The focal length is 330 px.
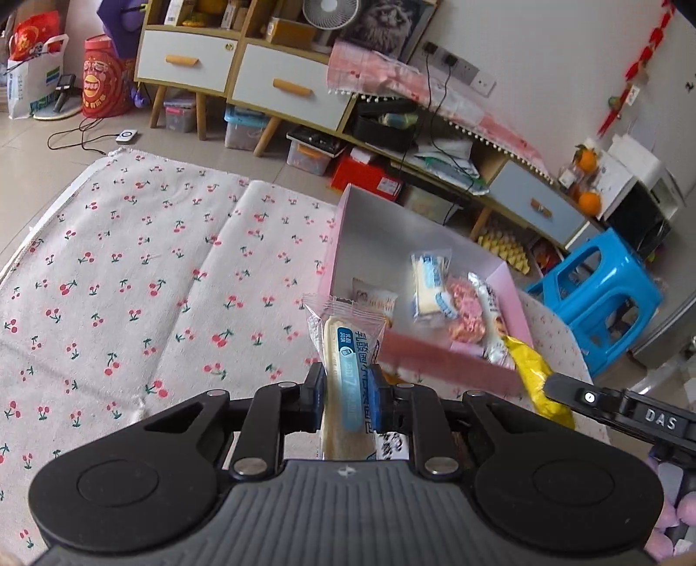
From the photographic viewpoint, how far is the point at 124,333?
0.667 ft

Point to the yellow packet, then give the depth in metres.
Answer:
(537, 379), 0.188 metres

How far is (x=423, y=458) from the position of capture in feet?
0.20

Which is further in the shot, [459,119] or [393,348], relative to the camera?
[459,119]

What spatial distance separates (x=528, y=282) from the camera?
1.21m

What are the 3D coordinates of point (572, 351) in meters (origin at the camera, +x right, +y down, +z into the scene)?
(0.384, 0.093, 0.443)

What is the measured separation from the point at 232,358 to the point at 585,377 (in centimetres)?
52.0

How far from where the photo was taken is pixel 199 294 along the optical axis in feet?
0.82

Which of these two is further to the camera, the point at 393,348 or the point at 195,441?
the point at 393,348

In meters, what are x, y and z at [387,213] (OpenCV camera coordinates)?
(0.052, -0.102, 0.387)

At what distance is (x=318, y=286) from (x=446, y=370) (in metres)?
0.14

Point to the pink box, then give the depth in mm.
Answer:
[453,364], 276 mm

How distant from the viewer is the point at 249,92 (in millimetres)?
821

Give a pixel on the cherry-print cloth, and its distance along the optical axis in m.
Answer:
[131, 282], 0.230 m

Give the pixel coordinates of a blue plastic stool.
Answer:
[596, 291]

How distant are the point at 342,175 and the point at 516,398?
89.6 cm

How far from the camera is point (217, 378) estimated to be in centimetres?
21.6

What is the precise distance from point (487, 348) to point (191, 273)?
0.31 m

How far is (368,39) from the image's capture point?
865mm

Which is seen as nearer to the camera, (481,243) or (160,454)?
(160,454)

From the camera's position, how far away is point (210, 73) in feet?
2.50
